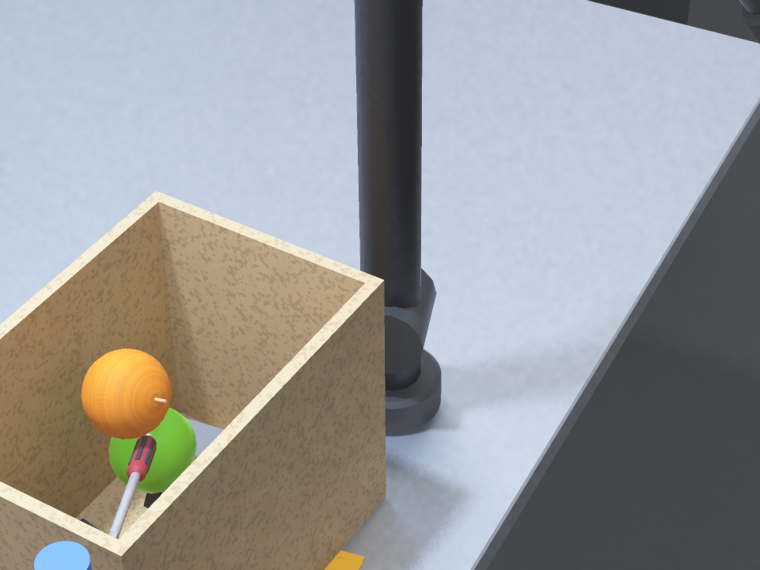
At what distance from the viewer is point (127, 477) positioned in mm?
1313

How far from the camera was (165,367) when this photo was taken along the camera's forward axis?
4.805ft

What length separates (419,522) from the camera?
142.4 cm

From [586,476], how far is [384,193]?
1337 mm

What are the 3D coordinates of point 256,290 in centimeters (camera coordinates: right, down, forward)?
(-9.2, 0.4, 137.0)

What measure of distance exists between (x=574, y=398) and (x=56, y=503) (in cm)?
43.1

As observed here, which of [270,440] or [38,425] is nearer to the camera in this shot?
[270,440]

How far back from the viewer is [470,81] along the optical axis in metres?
1.884

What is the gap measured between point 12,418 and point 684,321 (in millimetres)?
1732

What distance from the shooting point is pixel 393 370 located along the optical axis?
1.456 meters

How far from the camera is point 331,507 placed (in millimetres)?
1358

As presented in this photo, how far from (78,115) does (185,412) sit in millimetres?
454

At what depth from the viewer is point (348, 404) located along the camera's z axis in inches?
52.01

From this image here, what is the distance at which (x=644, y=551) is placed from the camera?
98.89 inches

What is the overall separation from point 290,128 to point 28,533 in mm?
750

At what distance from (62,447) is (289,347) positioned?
0.183 meters

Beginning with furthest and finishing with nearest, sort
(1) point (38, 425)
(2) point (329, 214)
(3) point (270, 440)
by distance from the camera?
(2) point (329, 214) > (1) point (38, 425) > (3) point (270, 440)

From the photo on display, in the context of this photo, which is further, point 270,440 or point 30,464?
point 30,464

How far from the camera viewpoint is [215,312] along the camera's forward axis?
1411 mm

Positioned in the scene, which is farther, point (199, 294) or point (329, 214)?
point (329, 214)

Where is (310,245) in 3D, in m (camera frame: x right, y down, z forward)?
(-0.063, -0.036, 1.683)

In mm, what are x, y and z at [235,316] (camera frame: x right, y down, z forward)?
(-109, 24, 1400)

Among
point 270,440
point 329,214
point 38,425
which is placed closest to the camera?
point 270,440
